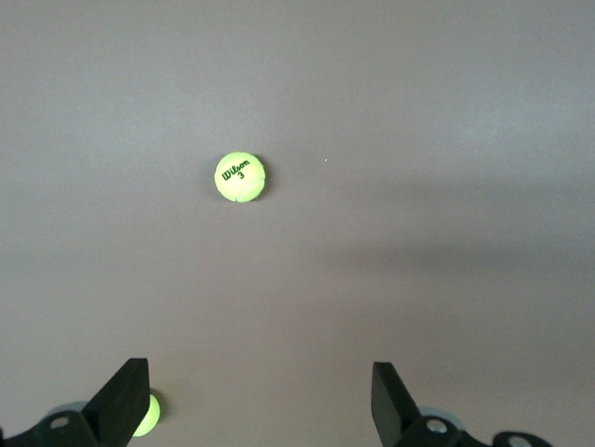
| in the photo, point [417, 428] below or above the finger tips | below |
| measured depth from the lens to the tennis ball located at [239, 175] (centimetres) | 50.1 |
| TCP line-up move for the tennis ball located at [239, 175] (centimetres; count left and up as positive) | [+5.1, +11.6] |
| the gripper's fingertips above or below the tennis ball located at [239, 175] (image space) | below |
